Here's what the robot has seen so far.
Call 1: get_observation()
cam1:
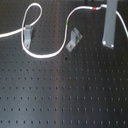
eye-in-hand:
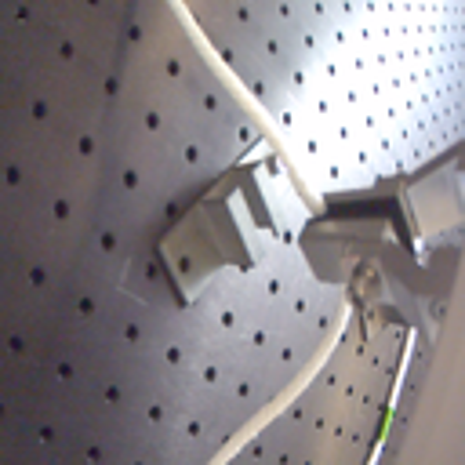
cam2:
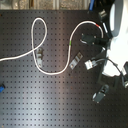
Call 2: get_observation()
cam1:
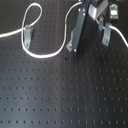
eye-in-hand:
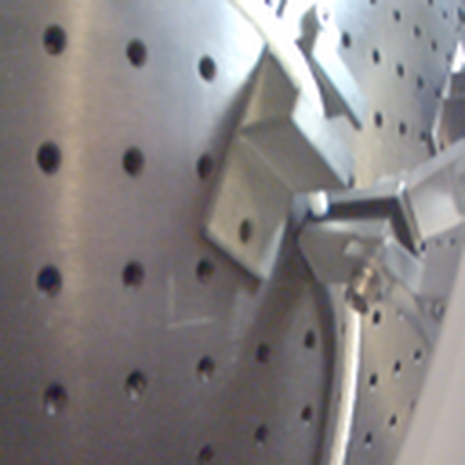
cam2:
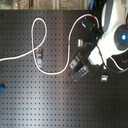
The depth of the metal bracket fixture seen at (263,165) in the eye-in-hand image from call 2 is 12.5 centimetres.
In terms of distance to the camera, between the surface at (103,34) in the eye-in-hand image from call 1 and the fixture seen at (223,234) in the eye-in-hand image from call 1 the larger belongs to the fixture seen at (223,234) in the eye-in-hand image from call 1.
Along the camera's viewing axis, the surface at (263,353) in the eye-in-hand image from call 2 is 13.7 centimetres out.
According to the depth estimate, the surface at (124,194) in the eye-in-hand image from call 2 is 10.1 centimetres from the camera.
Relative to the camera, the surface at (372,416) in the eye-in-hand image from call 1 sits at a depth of 28.1 centimetres.
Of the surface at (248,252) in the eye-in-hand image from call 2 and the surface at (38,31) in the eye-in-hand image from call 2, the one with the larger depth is the surface at (248,252) in the eye-in-hand image from call 2.
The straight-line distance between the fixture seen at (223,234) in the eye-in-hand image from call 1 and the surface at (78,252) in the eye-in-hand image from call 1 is 6.8 centimetres.
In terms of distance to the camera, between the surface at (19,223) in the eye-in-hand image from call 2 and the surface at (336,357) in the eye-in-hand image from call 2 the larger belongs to the surface at (336,357) in the eye-in-hand image from call 2.
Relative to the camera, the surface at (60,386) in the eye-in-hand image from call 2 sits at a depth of 9.5 centimetres.
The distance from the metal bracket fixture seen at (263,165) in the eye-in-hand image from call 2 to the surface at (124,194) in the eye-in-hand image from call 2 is 4.7 centimetres.
